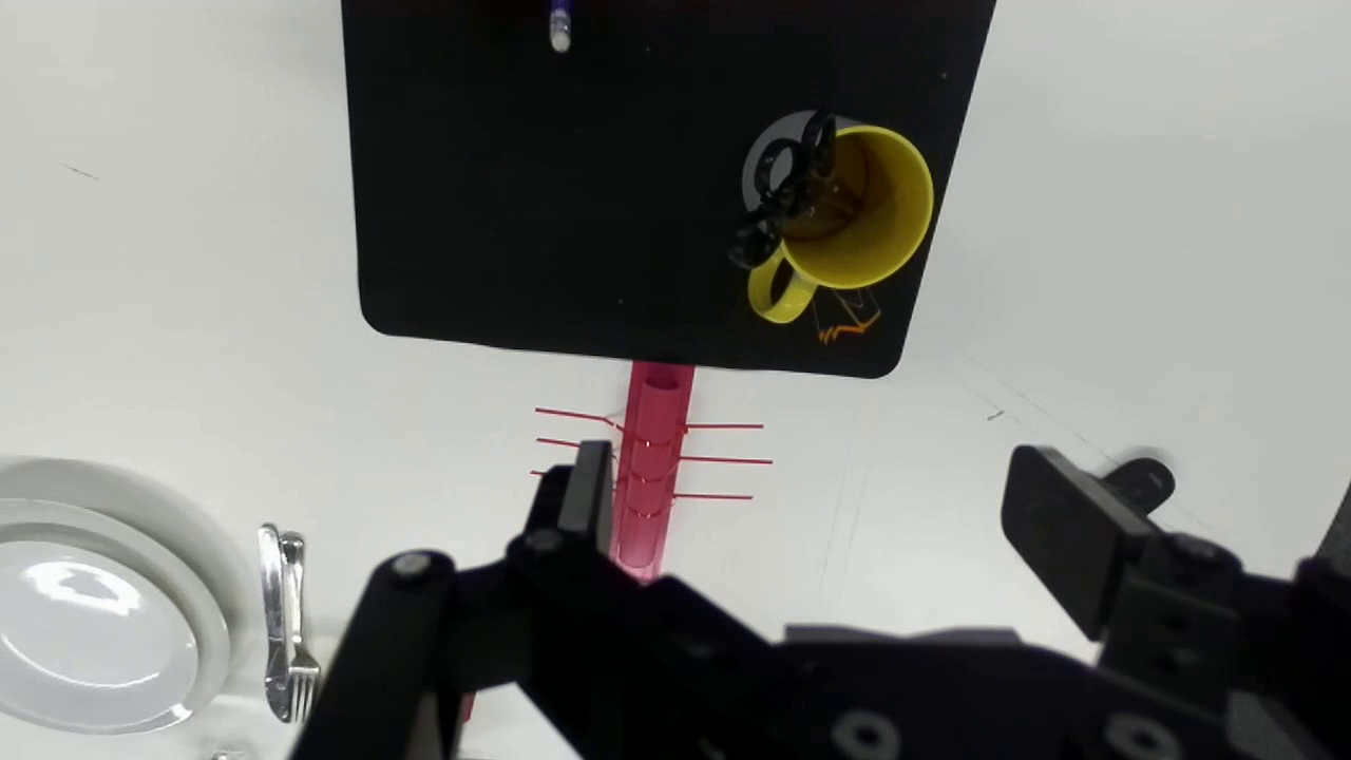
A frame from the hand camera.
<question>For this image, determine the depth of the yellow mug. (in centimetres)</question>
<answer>40.9 cm.</answer>
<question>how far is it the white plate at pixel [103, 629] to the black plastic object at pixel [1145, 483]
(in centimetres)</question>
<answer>Roughly 81.5 cm in a straight line.</answer>
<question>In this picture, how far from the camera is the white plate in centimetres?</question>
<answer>It's roughly 56.7 cm from the lens.</answer>
